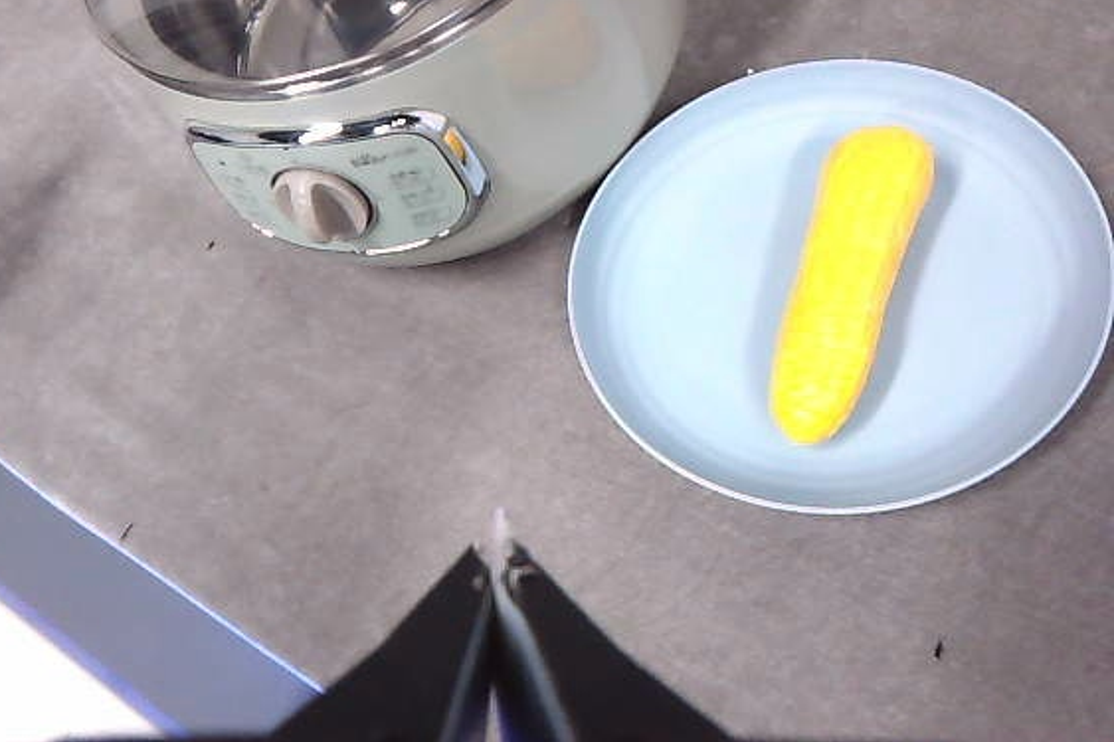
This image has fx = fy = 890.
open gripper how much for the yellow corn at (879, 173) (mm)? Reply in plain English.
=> For the yellow corn at (879, 173), the width is 32 mm.
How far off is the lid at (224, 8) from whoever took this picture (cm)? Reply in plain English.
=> Measured from the camera, the lid at (224, 8) is 43.8 cm away.
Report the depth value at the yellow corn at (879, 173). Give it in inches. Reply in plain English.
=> The yellow corn at (879, 173) is at a depth of 13.5 in.
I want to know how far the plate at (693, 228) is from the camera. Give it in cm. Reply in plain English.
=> The plate at (693, 228) sits 39.6 cm from the camera.
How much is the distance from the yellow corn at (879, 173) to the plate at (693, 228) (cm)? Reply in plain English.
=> The yellow corn at (879, 173) and the plate at (693, 228) are 8.0 cm apart.
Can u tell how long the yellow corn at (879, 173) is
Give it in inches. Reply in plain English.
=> Taking its longest dimension, the yellow corn at (879, 173) measures about 5.1 in.
